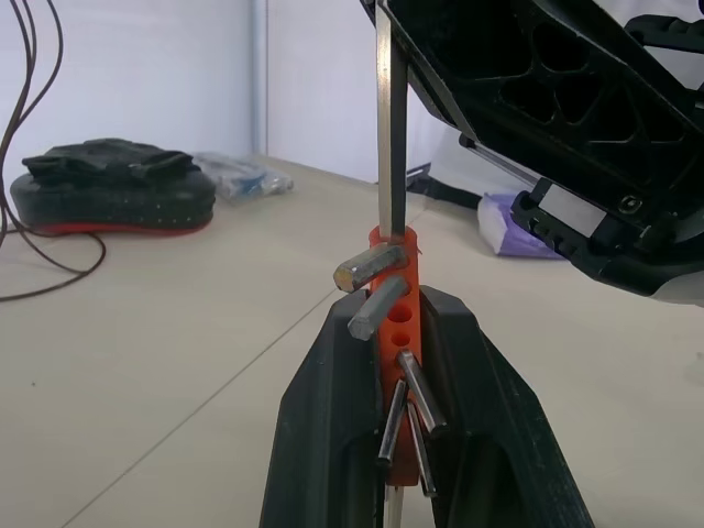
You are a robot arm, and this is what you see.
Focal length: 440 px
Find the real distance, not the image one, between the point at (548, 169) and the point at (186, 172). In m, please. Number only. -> 0.548
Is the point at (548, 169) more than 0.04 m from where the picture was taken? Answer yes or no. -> Yes.
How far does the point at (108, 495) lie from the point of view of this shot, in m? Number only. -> 0.240
